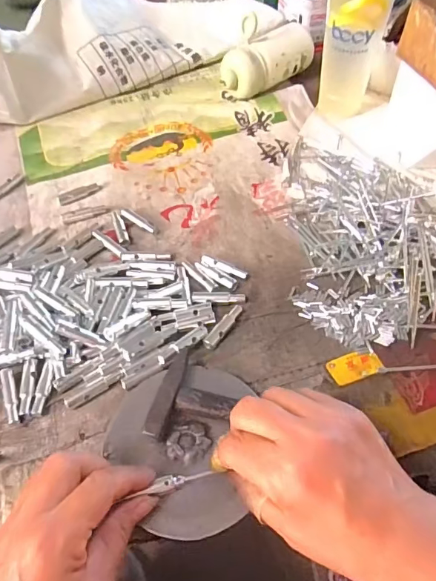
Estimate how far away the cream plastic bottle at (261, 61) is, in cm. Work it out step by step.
Endpoints: (223, 57), (313, 57)
Actual size ~ 13.2 cm
Apparent size = 313 - 223 = 90 px
Focal length ~ 430 px
Distance from the camera = focal length * actual size / apparent size = 430 * 13.2 / 90 = 63.1 cm
